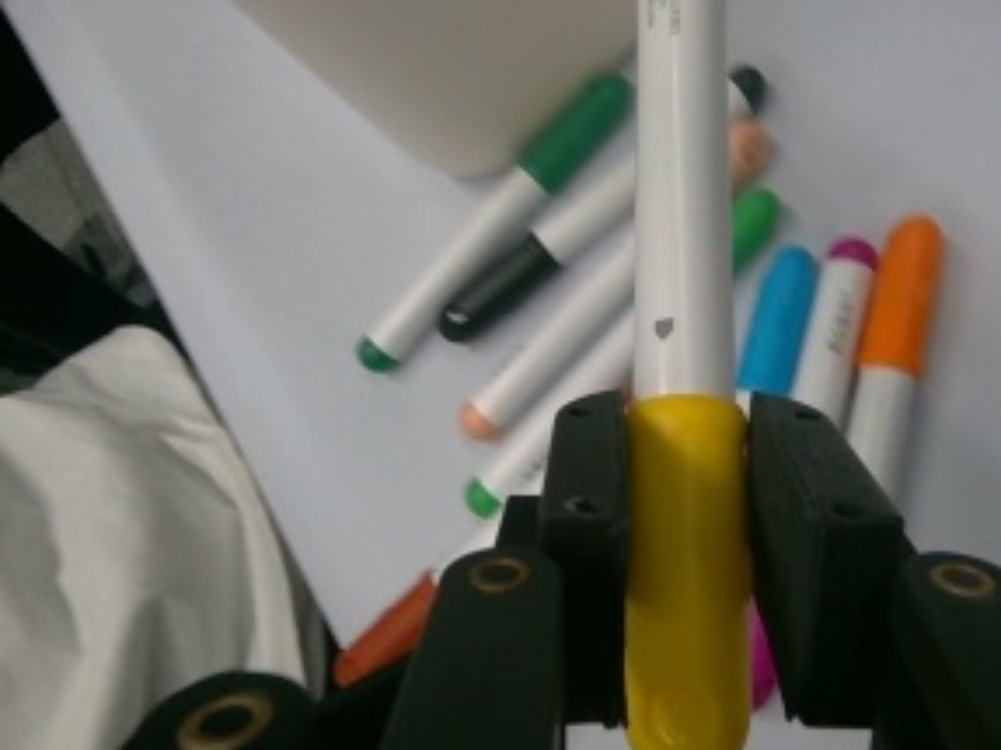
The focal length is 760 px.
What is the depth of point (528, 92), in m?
0.249
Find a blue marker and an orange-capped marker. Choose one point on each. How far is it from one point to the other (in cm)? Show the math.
Blue marker: at (786, 291), depth ≈ 22.3 cm
Orange-capped marker: at (901, 312), depth ≈ 21.0 cm
Gap across the image ≈ 3.0 cm
Depth gap = 22.3 − 21.0 = 1.3 cm
Total distance = √(gap across the image² + depth gap²) = √(3.0² + 1.3²) = 3.3 cm
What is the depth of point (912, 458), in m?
0.210
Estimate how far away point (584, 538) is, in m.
0.073
